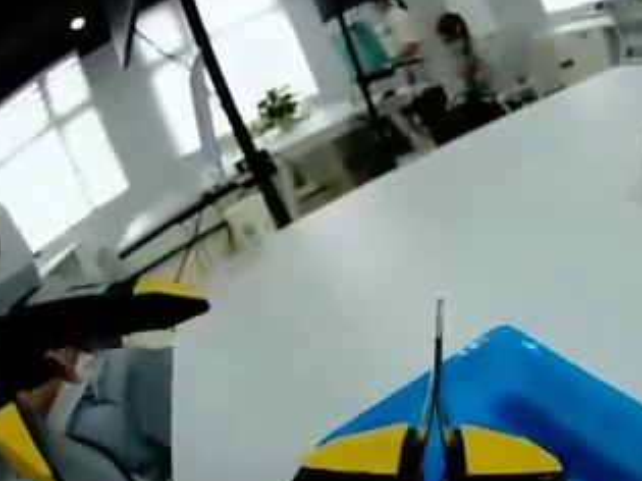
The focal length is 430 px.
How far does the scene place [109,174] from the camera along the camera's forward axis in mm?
3990

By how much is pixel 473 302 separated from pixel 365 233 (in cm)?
25.5

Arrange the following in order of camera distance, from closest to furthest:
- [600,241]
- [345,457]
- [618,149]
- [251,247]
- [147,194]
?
[345,457]
[600,241]
[618,149]
[251,247]
[147,194]

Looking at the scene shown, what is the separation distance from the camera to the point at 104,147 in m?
3.93

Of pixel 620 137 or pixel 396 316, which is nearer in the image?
pixel 396 316

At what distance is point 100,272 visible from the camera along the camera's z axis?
412.5cm

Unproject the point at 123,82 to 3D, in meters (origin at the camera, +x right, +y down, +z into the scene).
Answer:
(-2.077, -1.505, 3.824)

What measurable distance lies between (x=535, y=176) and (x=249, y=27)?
4.16 metres

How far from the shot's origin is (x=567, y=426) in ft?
0.57

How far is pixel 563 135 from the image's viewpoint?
1.896ft

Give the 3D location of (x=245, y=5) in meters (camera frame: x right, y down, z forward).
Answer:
(-0.890, -2.337, 3.889)

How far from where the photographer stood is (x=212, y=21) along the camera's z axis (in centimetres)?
386.5

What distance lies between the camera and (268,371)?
37.9cm

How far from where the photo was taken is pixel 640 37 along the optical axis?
6.341 feet

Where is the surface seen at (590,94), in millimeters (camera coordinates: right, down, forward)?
(543, -306, 725)

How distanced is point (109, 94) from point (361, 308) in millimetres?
4348

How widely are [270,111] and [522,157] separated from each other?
2.73 meters

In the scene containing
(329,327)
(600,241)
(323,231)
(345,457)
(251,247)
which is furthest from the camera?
(251,247)

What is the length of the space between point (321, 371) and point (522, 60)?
2381 millimetres

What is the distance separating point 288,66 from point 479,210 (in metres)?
4.08

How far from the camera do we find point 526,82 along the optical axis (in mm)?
2100

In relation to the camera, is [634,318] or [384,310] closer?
[634,318]

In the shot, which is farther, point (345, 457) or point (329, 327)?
point (329, 327)
